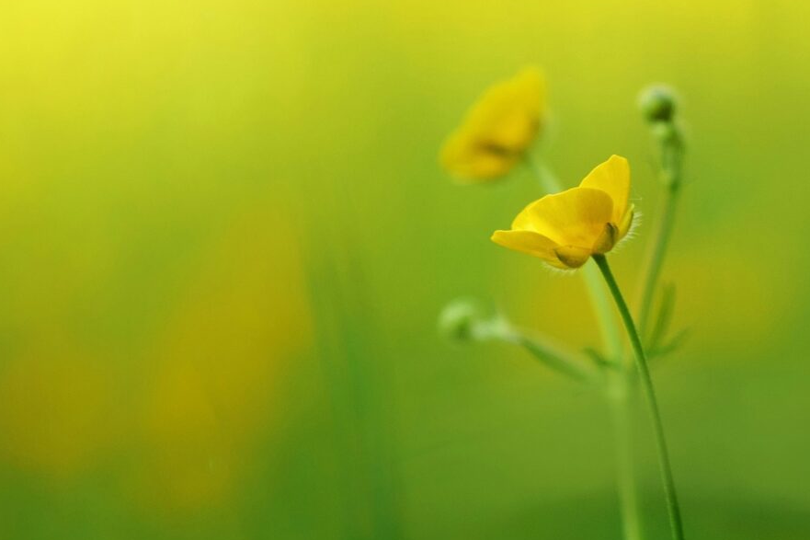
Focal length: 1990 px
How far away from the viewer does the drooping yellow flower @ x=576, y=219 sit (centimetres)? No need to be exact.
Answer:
28
